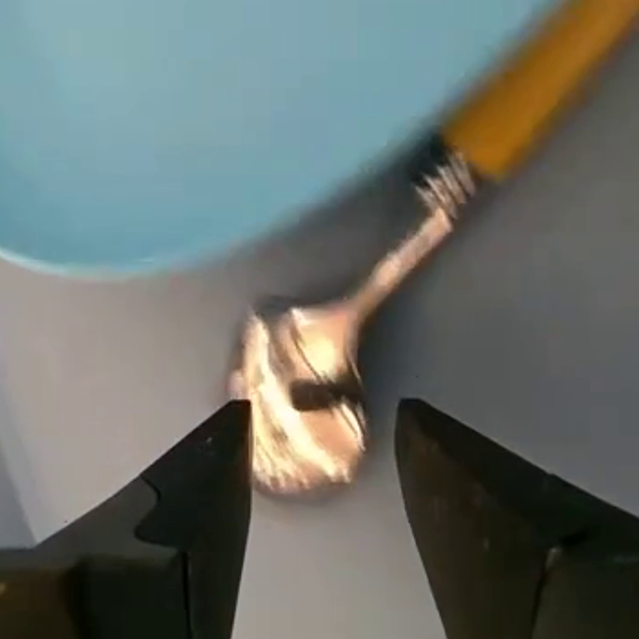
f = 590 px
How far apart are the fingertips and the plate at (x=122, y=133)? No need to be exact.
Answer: Around 0.10 meters.
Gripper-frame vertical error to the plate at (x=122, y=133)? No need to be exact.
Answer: Up: 0.05 meters.
